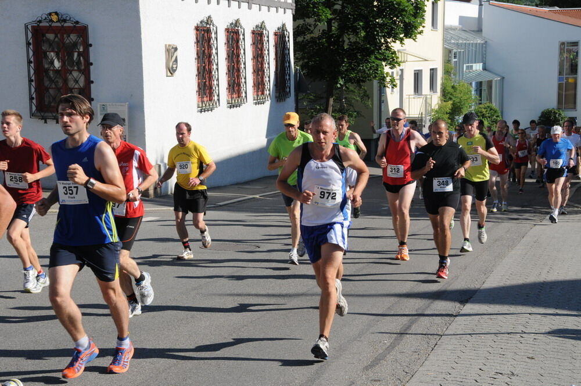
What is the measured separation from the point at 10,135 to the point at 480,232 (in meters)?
8.96

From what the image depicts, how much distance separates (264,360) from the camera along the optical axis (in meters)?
11.3

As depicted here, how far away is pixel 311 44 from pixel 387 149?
36454mm

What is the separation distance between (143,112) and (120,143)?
16661mm

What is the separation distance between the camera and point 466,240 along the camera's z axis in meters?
20.4

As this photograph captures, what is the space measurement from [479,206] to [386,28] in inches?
1266

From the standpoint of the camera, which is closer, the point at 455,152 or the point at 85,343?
the point at 85,343

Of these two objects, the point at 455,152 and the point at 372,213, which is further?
the point at 372,213

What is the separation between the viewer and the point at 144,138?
101ft

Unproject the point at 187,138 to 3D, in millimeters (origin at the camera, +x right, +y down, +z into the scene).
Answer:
(-1338, -716, 18840)

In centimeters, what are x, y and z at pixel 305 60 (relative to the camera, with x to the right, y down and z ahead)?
(58, -515, 5604)

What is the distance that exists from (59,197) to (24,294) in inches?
197

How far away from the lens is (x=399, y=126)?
63.2ft

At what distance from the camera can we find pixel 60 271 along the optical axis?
10.1 metres

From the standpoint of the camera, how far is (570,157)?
1082 inches

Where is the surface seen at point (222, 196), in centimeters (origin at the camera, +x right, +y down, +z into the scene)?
(-158, 9, 3340)

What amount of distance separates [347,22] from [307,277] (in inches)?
1473

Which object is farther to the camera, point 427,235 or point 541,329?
point 427,235

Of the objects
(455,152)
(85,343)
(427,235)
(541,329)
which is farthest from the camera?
(427,235)

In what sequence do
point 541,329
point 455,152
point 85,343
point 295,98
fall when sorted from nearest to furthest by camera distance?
1. point 85,343
2. point 541,329
3. point 455,152
4. point 295,98

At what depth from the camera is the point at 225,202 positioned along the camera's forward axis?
31.6m

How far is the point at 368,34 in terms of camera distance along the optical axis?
53.8 m

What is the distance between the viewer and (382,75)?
55366 millimetres
